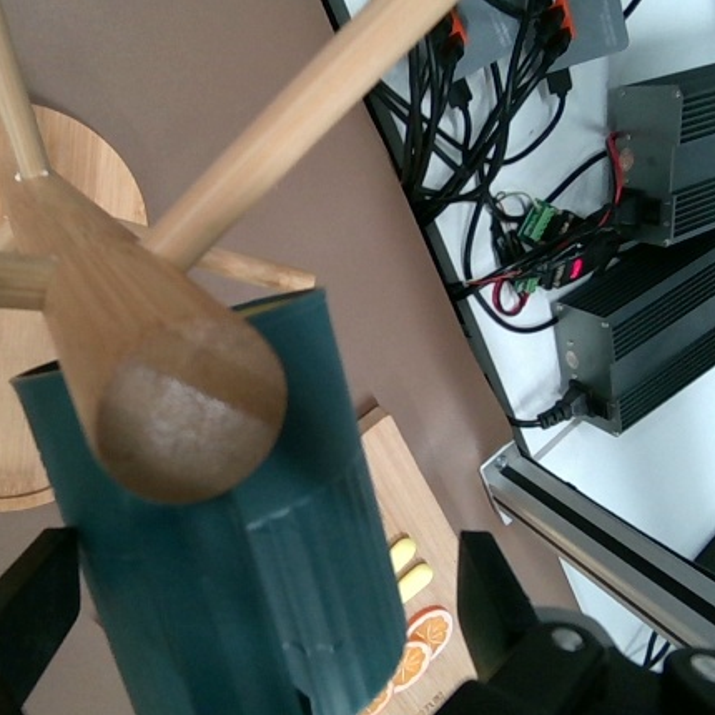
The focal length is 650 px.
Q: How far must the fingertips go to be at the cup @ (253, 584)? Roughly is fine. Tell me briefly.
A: 5 centimeters away.
